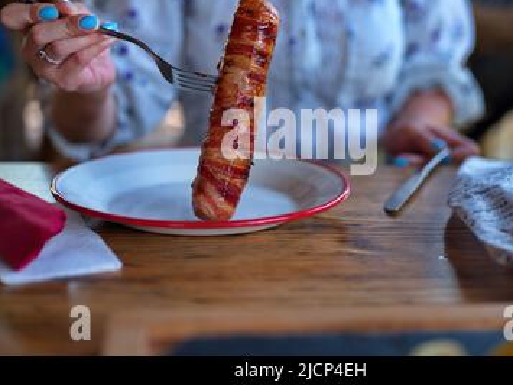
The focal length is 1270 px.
Input: Measure the straight-line distance from the silver fork at (161, 62) to the white plate at (171, 191). A rough figure will do.
Output: 0.11 m
Input: Does the silver fork at (161, 62) fall at a range of less than 0.7 m from the camera?
Output: nope
Input: dist the knife at (415, 183) to point (67, 106)? A rough figure will do.
Output: 0.46 m
Input: Q: distance between point (244, 317) and point (359, 298)? A rough figure will do.
Output: 0.09 m
Input: depth from camera for the knife
A rough figure will do.
Output: 1.12 m
